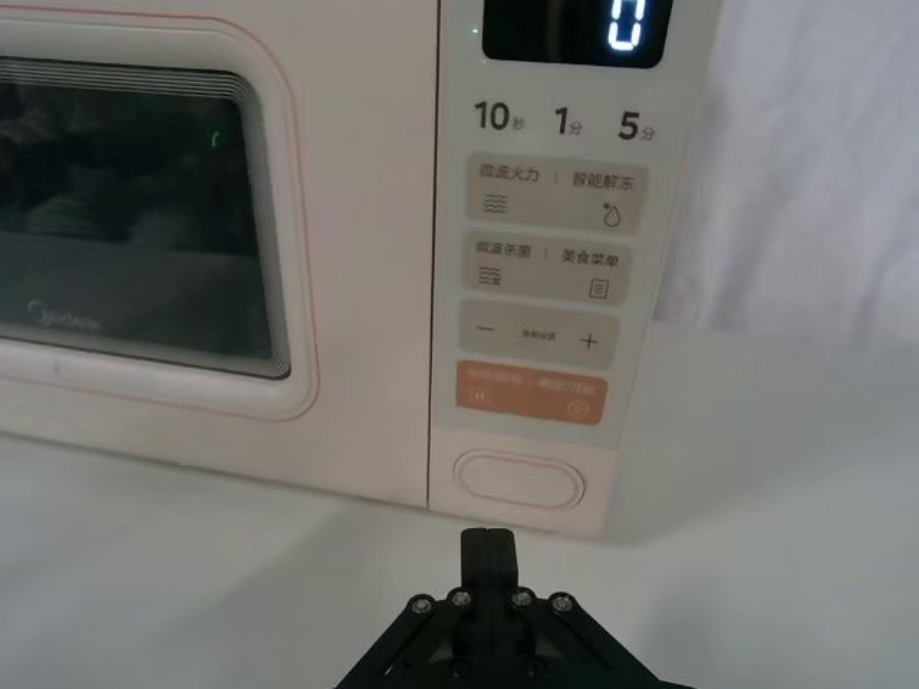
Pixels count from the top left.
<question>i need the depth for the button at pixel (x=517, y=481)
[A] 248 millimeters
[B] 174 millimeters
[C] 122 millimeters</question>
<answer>A</answer>
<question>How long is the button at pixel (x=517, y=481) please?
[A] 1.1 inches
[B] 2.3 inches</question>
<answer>B</answer>
